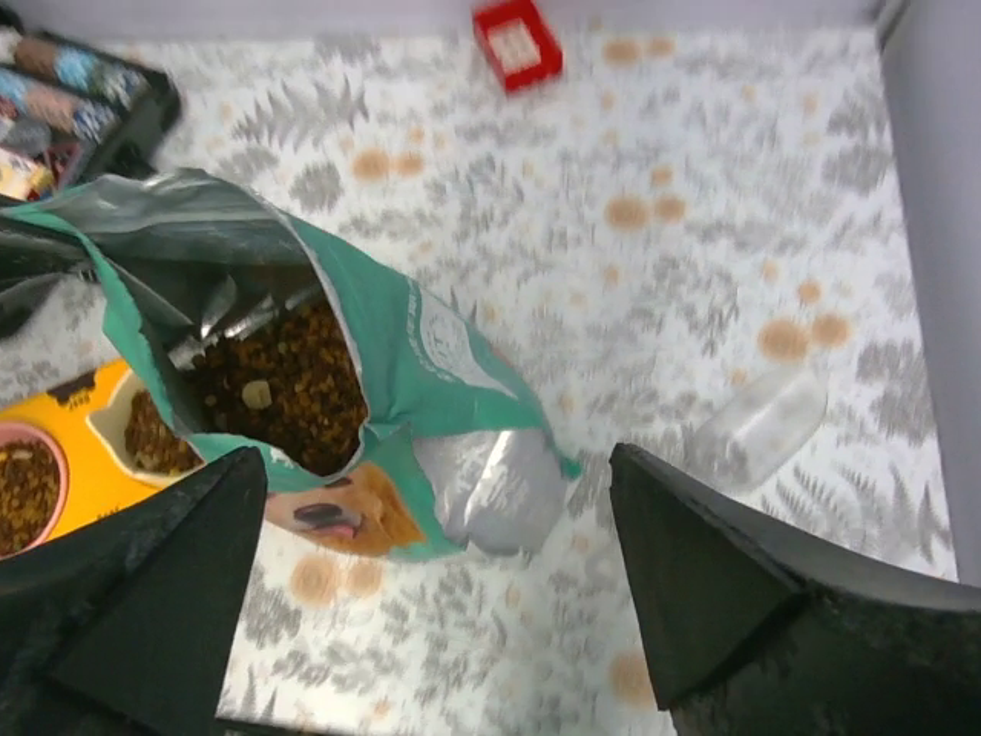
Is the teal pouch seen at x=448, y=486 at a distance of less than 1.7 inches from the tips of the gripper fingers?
No.
